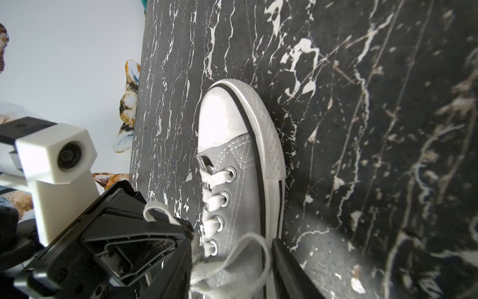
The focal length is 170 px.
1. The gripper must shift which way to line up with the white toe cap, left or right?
left
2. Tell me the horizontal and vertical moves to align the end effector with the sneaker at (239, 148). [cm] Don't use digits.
zero centimetres to the left / four centimetres up
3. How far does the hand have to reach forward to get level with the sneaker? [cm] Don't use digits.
four centimetres
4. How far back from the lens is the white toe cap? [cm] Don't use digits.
thirteen centimetres
